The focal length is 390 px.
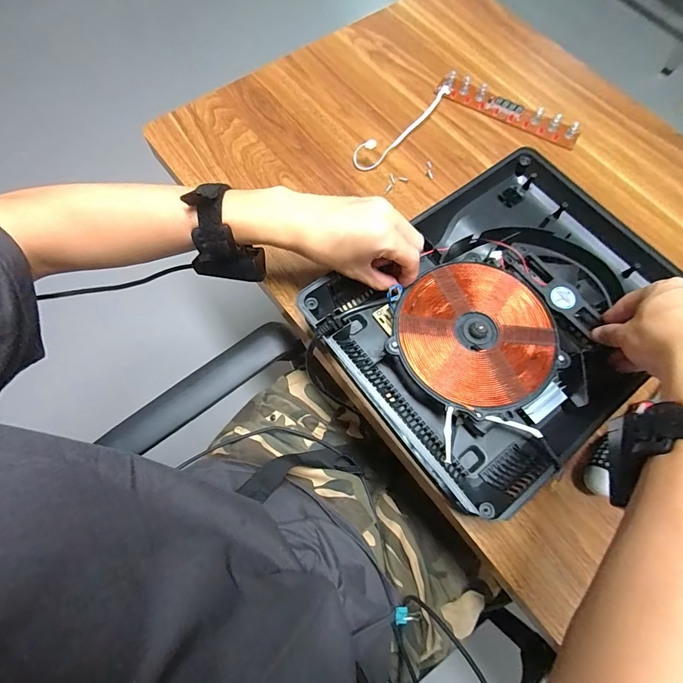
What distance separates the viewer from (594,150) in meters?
0.559

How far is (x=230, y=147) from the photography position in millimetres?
535

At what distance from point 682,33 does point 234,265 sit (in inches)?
98.66

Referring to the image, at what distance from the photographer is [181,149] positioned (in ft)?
1.753

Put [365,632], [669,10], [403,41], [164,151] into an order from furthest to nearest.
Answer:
[669,10] > [403,41] > [164,151] > [365,632]

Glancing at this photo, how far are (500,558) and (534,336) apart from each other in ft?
0.699

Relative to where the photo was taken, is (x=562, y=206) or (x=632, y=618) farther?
(x=562, y=206)

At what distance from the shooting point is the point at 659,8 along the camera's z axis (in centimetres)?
186.2

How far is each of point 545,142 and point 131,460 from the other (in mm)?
638

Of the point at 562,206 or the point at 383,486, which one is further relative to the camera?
the point at 383,486

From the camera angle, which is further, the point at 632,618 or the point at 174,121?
the point at 174,121

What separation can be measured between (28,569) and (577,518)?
43.3cm

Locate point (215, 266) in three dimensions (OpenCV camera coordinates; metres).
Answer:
(-0.127, -0.074, 0.392)

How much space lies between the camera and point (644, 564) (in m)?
0.193

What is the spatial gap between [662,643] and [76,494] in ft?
1.111

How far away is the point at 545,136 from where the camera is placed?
558mm

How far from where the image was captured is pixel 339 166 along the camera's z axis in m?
0.527

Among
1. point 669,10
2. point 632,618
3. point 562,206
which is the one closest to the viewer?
point 632,618

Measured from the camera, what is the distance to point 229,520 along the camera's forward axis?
14.29 inches

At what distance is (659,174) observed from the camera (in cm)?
54.7

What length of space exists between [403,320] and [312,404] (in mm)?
228

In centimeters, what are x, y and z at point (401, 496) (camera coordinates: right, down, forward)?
(8.7, 22.5, 54.7)

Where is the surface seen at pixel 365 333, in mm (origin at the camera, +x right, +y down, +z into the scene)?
(26, -7, 415)
